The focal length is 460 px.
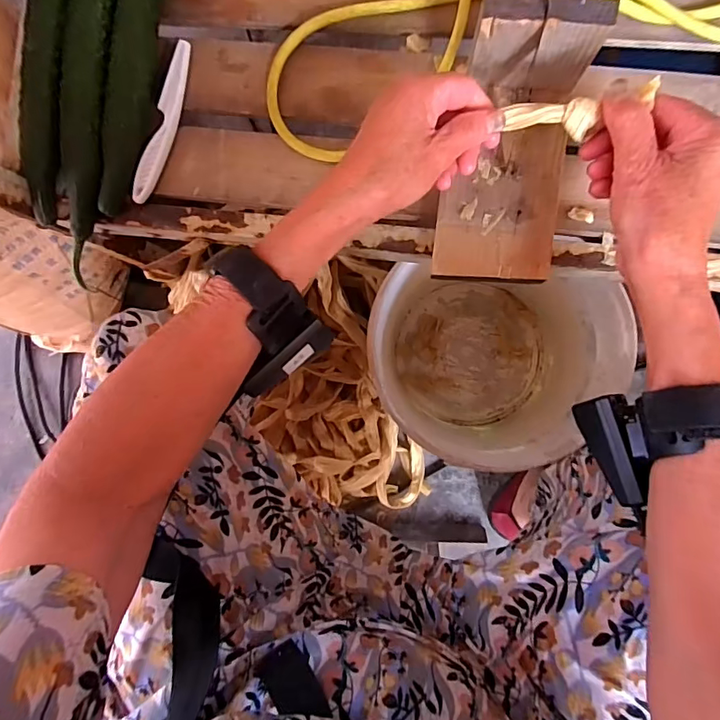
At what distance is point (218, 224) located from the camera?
0.381 metres

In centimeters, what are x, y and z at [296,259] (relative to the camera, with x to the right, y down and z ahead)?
(-3.5, -5.5, 25.1)

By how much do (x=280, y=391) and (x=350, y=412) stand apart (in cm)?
10.5

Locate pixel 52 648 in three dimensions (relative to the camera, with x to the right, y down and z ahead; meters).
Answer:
(-0.119, 0.112, 0.178)

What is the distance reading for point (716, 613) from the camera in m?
0.225

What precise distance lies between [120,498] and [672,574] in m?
0.291

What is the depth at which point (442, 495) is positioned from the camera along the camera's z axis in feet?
2.331

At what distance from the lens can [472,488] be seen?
70.6cm

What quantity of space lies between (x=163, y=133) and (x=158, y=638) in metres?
0.385

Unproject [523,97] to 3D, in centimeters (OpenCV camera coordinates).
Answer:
(12.1, -19.4, 34.0)

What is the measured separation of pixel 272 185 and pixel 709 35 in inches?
13.68

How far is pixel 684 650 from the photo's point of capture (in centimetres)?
23.2

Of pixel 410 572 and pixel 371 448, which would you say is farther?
pixel 371 448

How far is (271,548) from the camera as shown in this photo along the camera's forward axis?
368 mm

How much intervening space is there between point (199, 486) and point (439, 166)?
0.267 meters

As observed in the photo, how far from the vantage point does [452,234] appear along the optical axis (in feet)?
1.123

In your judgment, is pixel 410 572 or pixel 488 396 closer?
pixel 410 572

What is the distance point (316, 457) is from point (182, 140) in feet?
1.360

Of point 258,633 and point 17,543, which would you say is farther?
point 258,633

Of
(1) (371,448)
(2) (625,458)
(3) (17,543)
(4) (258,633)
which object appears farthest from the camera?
(1) (371,448)

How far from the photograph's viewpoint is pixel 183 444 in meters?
0.255

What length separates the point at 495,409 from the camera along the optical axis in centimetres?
69.9

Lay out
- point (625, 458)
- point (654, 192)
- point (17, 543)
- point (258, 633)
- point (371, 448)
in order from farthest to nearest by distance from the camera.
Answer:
point (371, 448)
point (258, 633)
point (625, 458)
point (654, 192)
point (17, 543)
